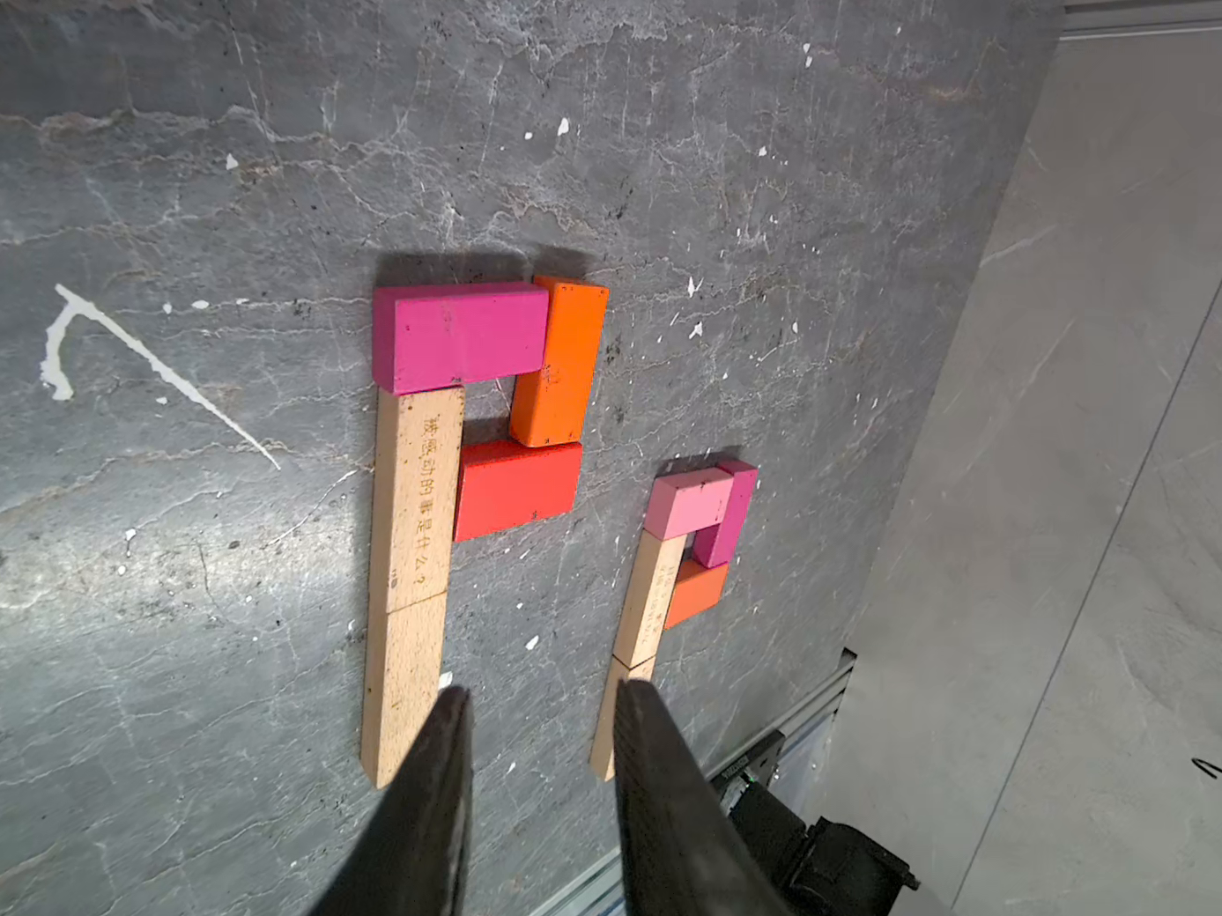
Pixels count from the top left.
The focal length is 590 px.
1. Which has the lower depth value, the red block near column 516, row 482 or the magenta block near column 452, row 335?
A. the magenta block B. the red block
A
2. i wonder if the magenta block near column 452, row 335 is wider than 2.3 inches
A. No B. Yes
A
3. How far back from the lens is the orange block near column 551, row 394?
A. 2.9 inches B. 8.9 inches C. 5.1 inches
B
